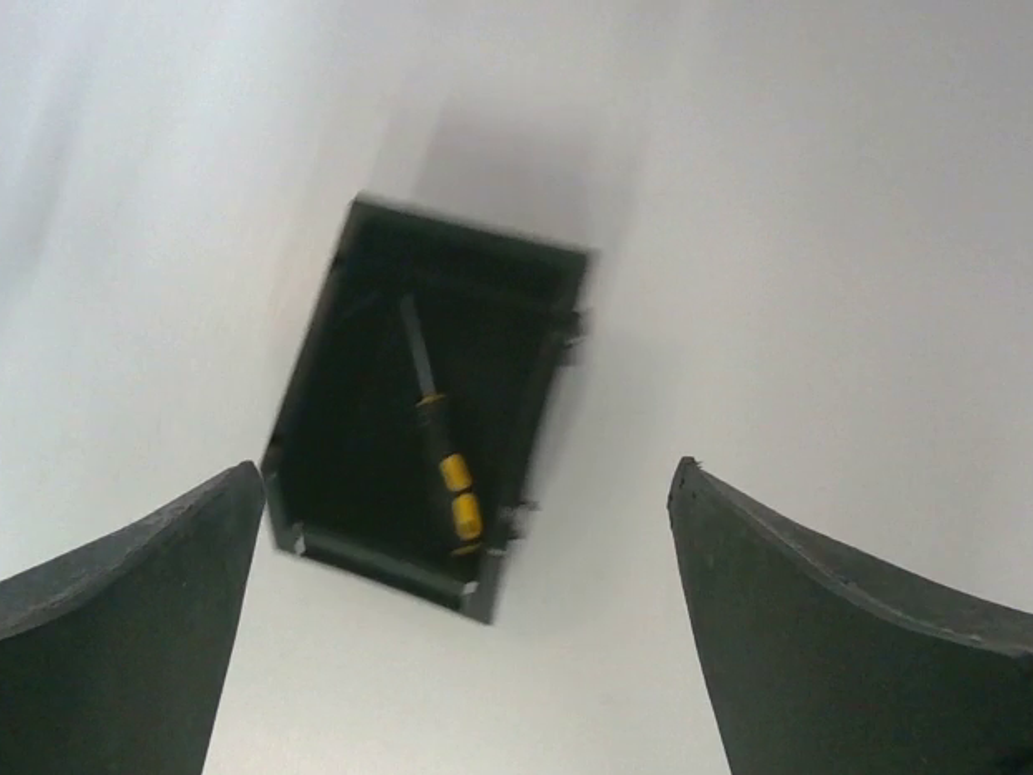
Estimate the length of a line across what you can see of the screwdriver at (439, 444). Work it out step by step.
Real size ≈ 14.4 cm
Opposite edges: (400, 302), (470, 551)
Apparent size = √((470 − 400)² + (551 − 302)²) = 259 px
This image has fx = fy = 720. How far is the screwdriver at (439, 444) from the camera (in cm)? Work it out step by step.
Depth = focal length × real size ÷ apparent size = 720 × 14.4 ÷ 259 = 40.0 cm
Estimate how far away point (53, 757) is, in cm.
7.5
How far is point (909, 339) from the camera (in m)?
0.368
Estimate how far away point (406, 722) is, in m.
0.381
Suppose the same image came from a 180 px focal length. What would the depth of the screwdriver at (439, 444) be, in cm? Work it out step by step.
Depth = focal length × real size ÷ apparent size = 180 × 14.4 ÷ 259 = 10.0 cm
